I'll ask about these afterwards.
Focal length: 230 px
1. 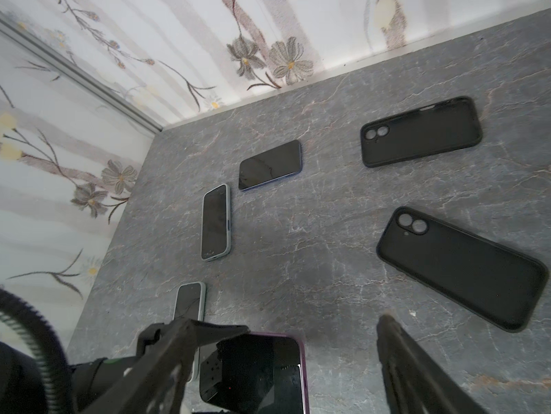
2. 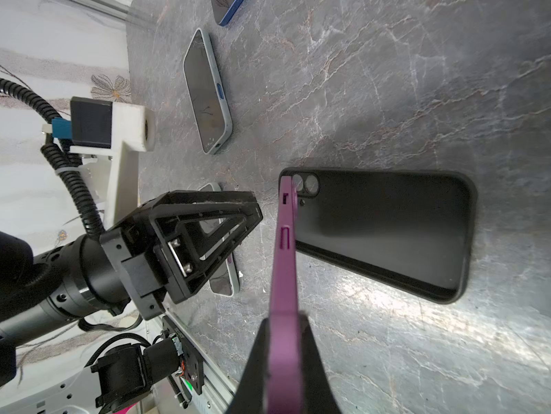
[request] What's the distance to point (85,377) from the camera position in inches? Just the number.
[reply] 15.4
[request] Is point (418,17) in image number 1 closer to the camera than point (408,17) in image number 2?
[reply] no
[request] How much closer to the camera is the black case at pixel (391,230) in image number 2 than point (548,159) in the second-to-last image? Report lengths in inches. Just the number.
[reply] 3.3
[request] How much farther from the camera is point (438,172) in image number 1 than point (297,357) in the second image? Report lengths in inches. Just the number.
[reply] 9.4
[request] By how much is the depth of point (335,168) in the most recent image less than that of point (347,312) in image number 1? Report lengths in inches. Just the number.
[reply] 4.7
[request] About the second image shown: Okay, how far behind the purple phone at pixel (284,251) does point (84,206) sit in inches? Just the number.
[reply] 2.8
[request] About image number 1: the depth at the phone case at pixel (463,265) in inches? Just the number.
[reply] 10.2
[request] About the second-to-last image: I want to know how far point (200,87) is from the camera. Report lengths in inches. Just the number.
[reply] 26.0
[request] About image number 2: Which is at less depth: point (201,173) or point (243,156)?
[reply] point (243,156)
